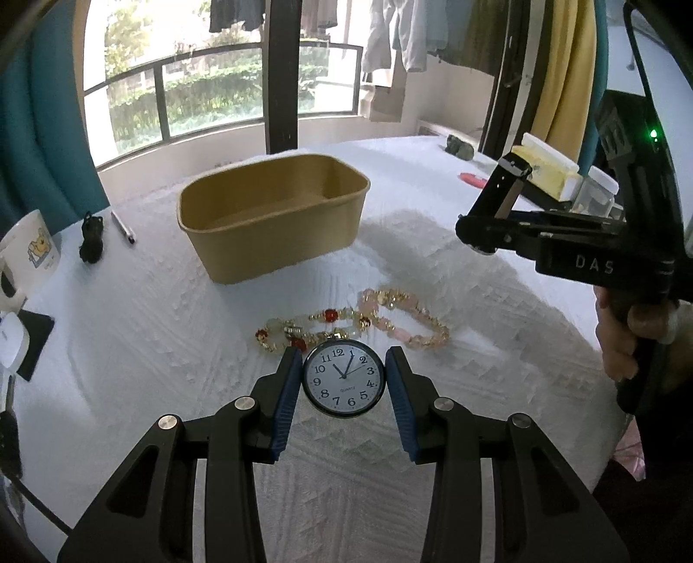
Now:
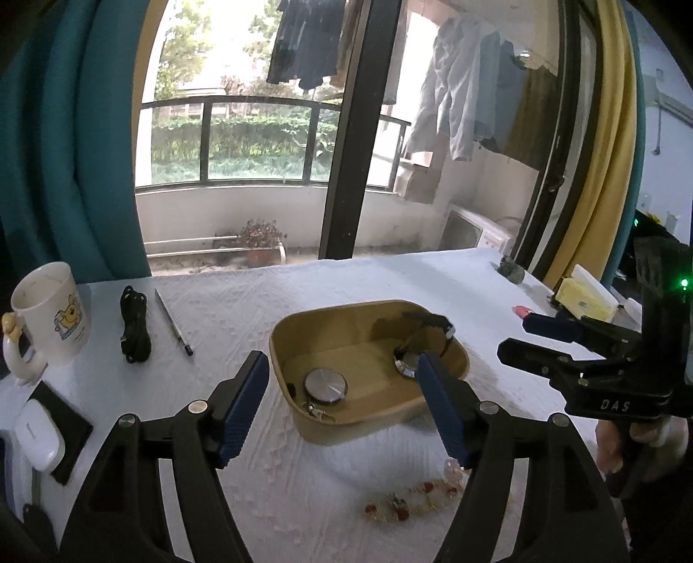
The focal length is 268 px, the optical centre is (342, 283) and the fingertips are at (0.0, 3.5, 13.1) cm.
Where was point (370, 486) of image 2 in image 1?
[268, 314]
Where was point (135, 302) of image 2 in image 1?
[93, 222]
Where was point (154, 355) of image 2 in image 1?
[106, 254]
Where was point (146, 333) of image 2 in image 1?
[100, 240]
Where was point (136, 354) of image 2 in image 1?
[89, 253]
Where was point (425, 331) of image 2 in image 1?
[338, 177]
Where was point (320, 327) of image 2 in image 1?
[231, 186]
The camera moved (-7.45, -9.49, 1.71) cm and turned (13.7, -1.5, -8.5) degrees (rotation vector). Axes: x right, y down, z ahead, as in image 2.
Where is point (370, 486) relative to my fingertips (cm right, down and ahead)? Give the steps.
In image 1: (268, 314)
Lens distortion: too large to triangulate
Estimated depth ≈ 15.7 cm
Right of the camera ≈ 2.1 cm
Down from the camera ≈ 15.2 cm
From the fingertips = (right, down, depth) - fingertips = (2.1, 15.2, 15.7) - (0.0, 3.5, 13.1) = (2.1, 11.7, 2.6) cm
Is that point where the fingertips would close? no
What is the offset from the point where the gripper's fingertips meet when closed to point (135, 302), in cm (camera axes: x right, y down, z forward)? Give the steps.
In image 1: (93, 222)
Lens distortion: too large to triangulate
Estimated depth ≈ 24.4 cm
Right of the camera ≈ -24.3 cm
Down from the camera ≈ 2.2 cm
From the fingertips = (right, down, depth) - fingertips = (-24.3, 2.2, 24.4) - (0.0, 3.5, 13.1) = (-24.3, -1.3, 11.3) cm
Is that point where the fingertips would close? no
